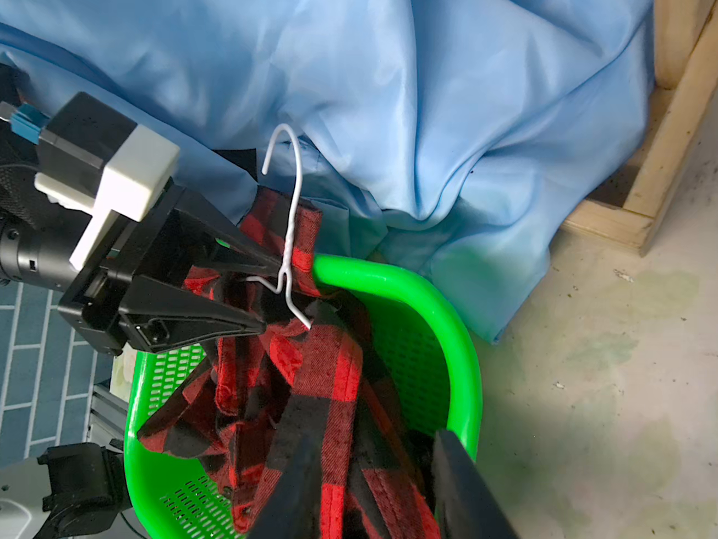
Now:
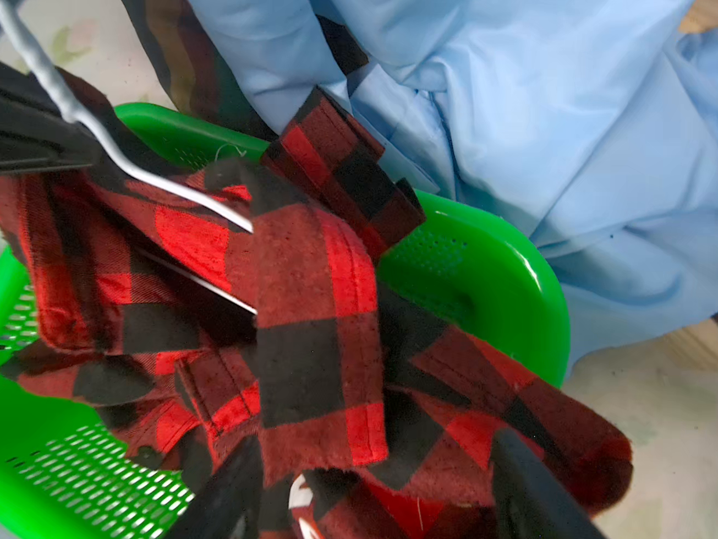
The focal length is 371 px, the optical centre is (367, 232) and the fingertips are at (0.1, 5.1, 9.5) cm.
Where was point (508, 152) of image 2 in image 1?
[363, 147]
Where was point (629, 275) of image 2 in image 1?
[500, 198]
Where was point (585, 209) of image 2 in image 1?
[439, 159]
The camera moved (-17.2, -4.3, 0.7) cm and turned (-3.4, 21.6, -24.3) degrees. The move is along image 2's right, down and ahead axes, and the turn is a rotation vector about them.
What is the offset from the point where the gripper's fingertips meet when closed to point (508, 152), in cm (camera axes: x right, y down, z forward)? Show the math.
Match in image 1: (363, 147)
Lens distortion: small
Corrected for the turn = (363, 147) rotated by (3.4, -21.6, 24.3) degrees = (264, 94)
Shift in x = 264 - 508 = -244 px
Pixels from centre = 264 - 367 = -103 px
Depth = (focal length * move right - pixels from centre * move ahead) / shift = (371 * (-17.2) - (-103) * 0.7) / (-244) = (-6381.2 - (-72.1)) / (-244) = -6309.1 / (-244) = 25.9 cm
Right of the camera ~ 9.8 cm
Down from the camera ~ -5.2 cm
From the fingertips = (right, down, depth) - fingertips = (9.8, -5.2, 25.9) - (0.1, 5.1, 9.5) = (9.7, -10.3, 16.4) cm
Between the fingers? no
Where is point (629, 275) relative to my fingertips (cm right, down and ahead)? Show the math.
Match in image 1: (500, 198)
Lens distortion: small
Corrected for the turn = (500, 198) rotated by (3.4, -21.6, 24.3) degrees = (365, 205)
Shift in x = 365 - 629 = -264 px
Pixels from centre = 365 - 367 = -2 px
Depth = (focal length * move right - pixels from centre * move ahead) / shift = (371 * (-17.2) - (-2) * 0.7) / (-264) = (-6381.2 - (-1.4)) / (-264) = -6379.8 / (-264) = 24.2 cm
Right of the camera ~ 17.0 cm
Down from the camera ~ 2.6 cm
From the fingertips = (right, down, depth) - fingertips = (17.0, 2.6, 24.2) - (0.1, 5.1, 9.5) = (16.9, -2.5, 14.7) cm
Between the fingers? no
